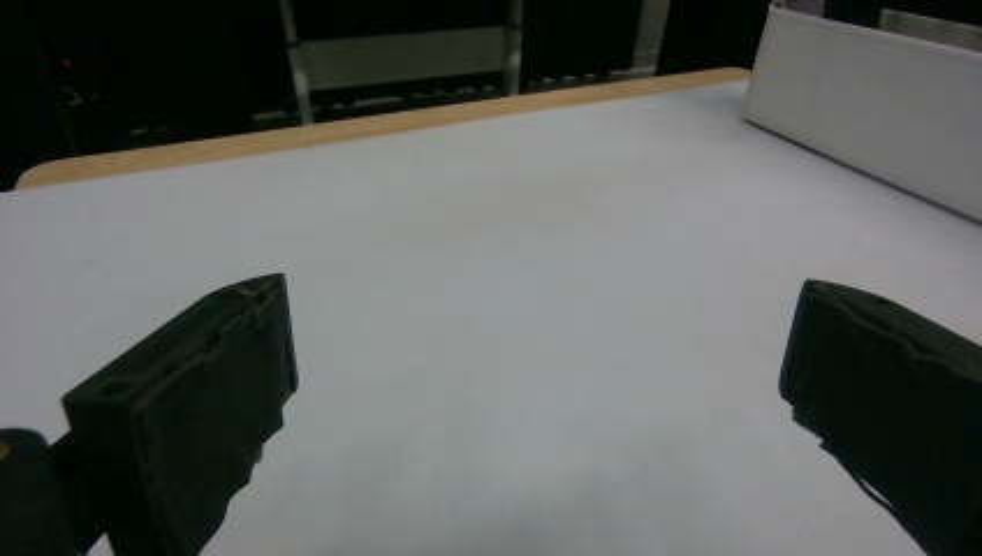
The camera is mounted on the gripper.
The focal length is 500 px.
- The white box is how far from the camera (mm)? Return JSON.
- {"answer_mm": 344}
